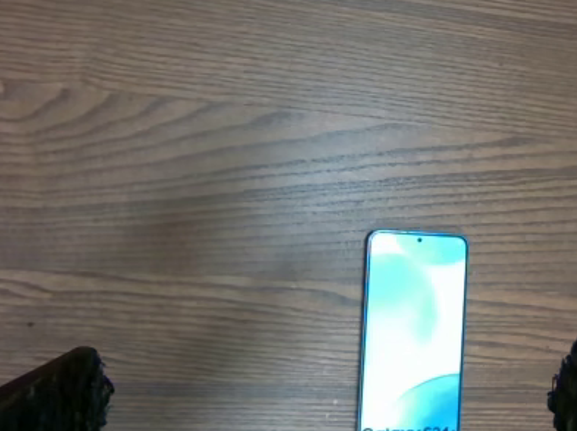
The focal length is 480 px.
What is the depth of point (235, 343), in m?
0.330
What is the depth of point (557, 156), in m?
0.374
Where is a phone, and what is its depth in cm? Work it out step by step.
Pixel: (417, 260)
Edges: (361, 341), (462, 345)
Apparent size = √((462 − 361)² + (345 − 341)²) = 101 px
Physical size ≈ 7.5 cm
Distance = focal length × physical size ÷ apparent size = 480 × 7.5 ÷ 101 = 35.6 cm
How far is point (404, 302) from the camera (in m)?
0.342
